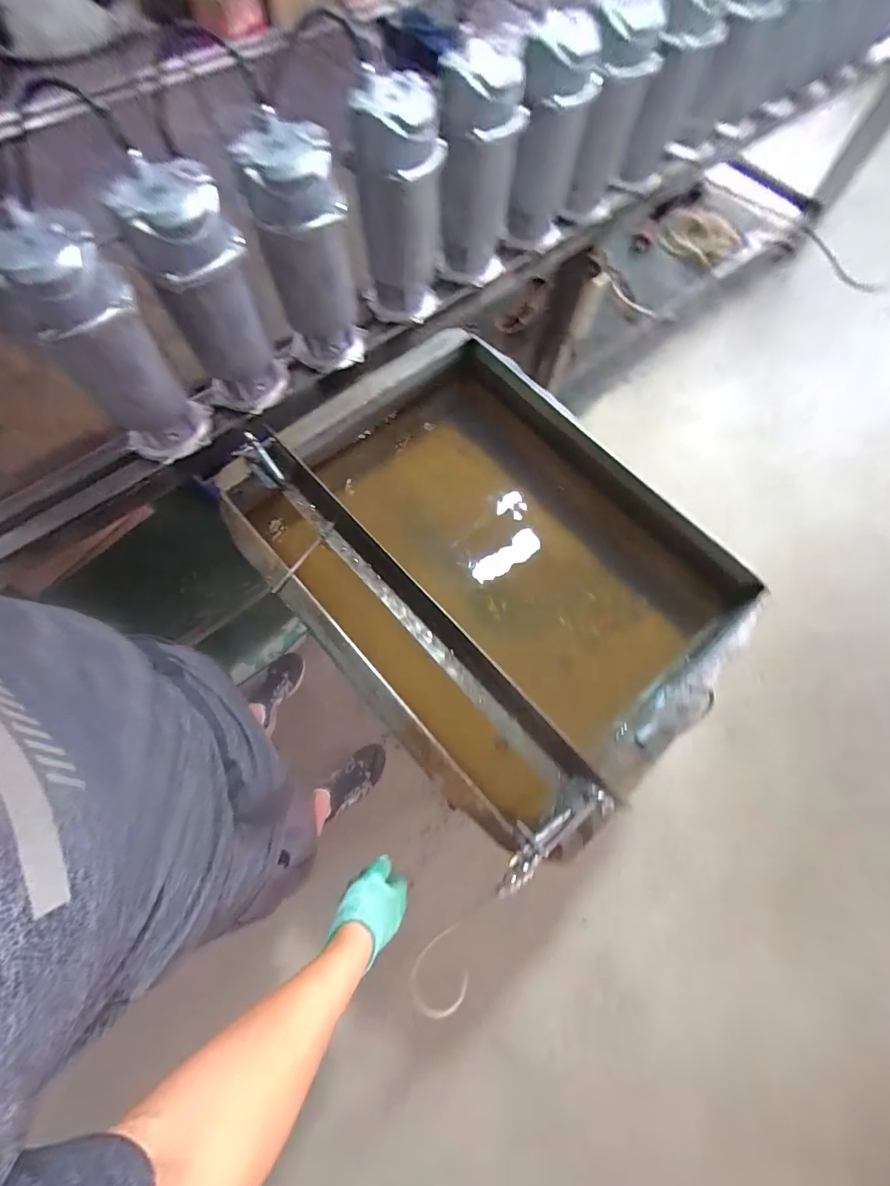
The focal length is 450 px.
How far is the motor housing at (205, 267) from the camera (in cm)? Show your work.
Edge pixels: (131, 150), (277, 403)
Physical size ~ 42.7 cm
Apparent size = sqrt((277 - 131)**2 + (403 - 150)**2) = 292 px
Distance = focal length * physical size / apparent size = 450 * 42.7 / 292 = 65.8 cm
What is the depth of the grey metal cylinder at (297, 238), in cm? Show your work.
Edge pixels: (263, 103), (337, 372)
Physical size ~ 43.4 cm
Apparent size = sqrt((337 - 263)**2 + (372 - 103)**2) = 279 px
Distance = focal length * physical size / apparent size = 450 * 43.4 / 279 = 70.0 cm
